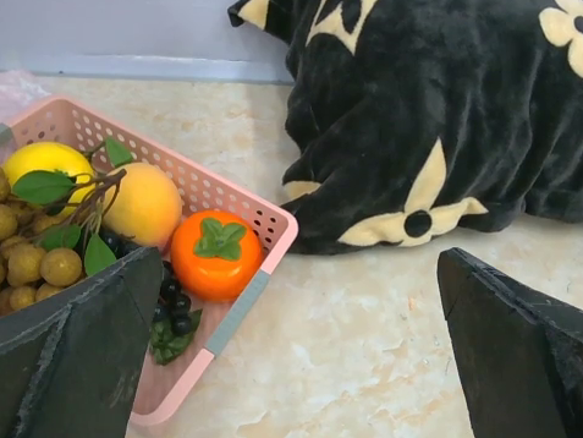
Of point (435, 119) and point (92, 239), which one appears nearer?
point (92, 239)

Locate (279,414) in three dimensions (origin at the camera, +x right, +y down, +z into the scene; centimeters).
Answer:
(-1.0, 16.4, 40.9)

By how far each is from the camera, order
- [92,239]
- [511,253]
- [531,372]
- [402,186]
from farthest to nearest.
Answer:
[511,253]
[402,186]
[92,239]
[531,372]

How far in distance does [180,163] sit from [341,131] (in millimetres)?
157

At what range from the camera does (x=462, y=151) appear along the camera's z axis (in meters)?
0.454

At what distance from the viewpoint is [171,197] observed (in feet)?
1.457

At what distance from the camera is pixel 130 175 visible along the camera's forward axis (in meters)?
0.427

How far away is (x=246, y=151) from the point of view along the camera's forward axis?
1.937ft

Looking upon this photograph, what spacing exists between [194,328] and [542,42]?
1.402 ft

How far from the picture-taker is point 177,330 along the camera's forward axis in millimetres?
416

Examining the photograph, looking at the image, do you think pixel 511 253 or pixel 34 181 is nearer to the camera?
pixel 34 181

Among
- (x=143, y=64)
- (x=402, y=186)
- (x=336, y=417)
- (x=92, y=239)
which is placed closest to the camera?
(x=92, y=239)

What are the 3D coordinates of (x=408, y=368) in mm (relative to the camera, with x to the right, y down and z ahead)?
(110, 139, 450)

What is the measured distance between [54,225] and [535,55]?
1.509ft

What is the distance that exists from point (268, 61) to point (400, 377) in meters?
0.465

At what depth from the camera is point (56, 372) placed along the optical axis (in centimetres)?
8.9

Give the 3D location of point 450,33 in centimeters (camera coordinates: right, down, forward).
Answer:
(15.3, -17.8, 44.8)

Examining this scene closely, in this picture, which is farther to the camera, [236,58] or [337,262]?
[236,58]

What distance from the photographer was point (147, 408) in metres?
0.394

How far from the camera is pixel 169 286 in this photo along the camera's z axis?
16.61 inches

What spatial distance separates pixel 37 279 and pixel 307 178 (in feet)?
0.830

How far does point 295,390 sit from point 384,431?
0.083 metres

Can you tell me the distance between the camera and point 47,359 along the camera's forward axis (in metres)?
0.086
